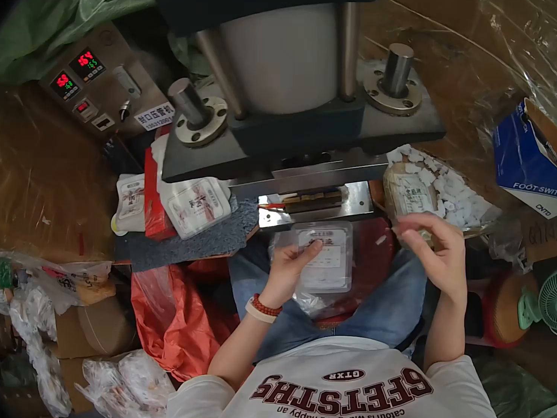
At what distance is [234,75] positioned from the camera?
0.115 meters

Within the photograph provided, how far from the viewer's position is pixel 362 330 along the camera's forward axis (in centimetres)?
46.8

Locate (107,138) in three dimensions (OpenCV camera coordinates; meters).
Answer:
(-0.485, -0.196, 0.496)

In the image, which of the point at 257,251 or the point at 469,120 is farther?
the point at 257,251

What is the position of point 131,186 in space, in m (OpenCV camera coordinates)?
(-0.383, -0.057, 0.509)

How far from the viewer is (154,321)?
656mm

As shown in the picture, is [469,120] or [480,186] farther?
[480,186]

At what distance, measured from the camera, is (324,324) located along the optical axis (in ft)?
1.850

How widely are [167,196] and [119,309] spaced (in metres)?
0.816

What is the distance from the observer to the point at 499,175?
0.503ft

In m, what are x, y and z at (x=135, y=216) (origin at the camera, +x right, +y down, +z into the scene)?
(-0.340, 0.016, 0.473)

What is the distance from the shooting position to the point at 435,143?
0.921ft

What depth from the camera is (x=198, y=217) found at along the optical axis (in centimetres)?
46.0

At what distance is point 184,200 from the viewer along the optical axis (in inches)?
17.95

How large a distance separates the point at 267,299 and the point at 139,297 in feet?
1.944

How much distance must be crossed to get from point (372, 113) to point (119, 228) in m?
0.574

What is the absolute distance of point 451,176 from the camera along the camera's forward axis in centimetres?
36.1

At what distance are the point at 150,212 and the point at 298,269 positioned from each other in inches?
13.18

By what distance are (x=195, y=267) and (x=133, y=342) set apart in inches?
22.04

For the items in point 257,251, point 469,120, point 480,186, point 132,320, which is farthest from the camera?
point 132,320

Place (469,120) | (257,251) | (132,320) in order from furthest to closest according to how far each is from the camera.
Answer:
(132,320) > (257,251) > (469,120)

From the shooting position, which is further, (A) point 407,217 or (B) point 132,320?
(B) point 132,320

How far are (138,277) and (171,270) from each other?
17.4 centimetres
